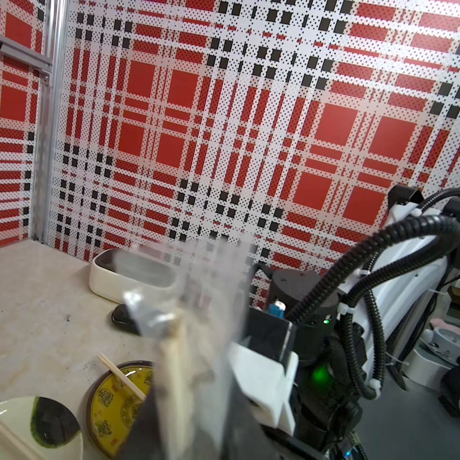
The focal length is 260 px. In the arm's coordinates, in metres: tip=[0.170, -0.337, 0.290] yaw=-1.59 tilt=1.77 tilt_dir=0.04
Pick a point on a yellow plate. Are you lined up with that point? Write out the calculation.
Yellow plate: pixel (107, 433)
Spot straight below the gripper: (192, 373)
Gap right in the image ≈ -0.022 m
Gap up in the image ≈ -0.030 m
Image right, in the arm's axes = (cos(yaw), sin(yaw)) = (cos(-1.59), sin(-1.59)) = (-0.019, -1.000)
Image up, in the arm's axes = (-sin(yaw), cos(yaw)) = (1.000, -0.019)
Move = gap right × image right + gap up × image up = -0.022 × (-0.019, -1.000) + (-0.030) × (1.000, -0.019) = (-0.030, 0.023) m
Goal = tip + move = (0.170, -0.337) + (-0.030, 0.023) = (0.140, -0.314) m
Length of the move = √((-0.030)² + 0.023²) = 0.038 m
Lined up (within 0.02 m)? 0.038 ≥ 0.02, so no
